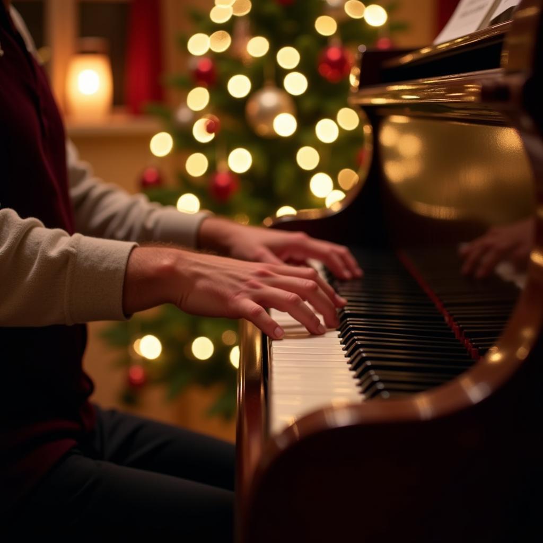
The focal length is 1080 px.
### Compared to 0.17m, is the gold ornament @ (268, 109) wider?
Nope

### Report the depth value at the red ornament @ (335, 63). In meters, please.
1.7m from the camera.

